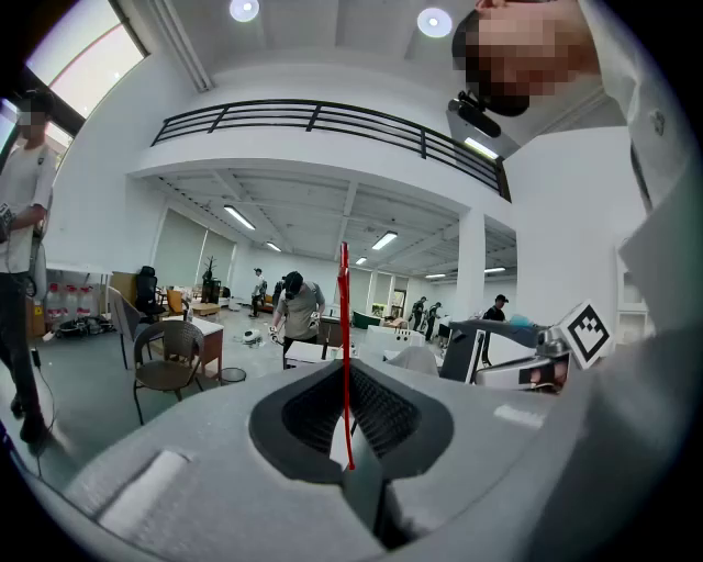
**Question:** Not the pixel distance, the real one: how far is the point at column 488, row 353 from the point at column 446, row 266? Answer in m.
**Answer:** ~4.2 m.

**Question:** Which is further off, the point at column 234, row 326 or the point at column 488, row 353?
**Answer:** The point at column 234, row 326.

**Question:** Check whether the distance from the camera to the point at column 386, row 299 exceeds 2 m.
**Answer:** Yes.

**Question:** From this vantage point, how far off is the point at column 402, row 236? Answer in m.
**Answer:** ~3.7 m.

**Question:** What's the camera's distance to the point at column 240, row 361? Answer in m.
**Answer:** ~2.3 m.

**Question:** How far away does the point at column 446, row 266 sit from the point where this was shot? Answer in m.
**Answer:** ~4.4 m.

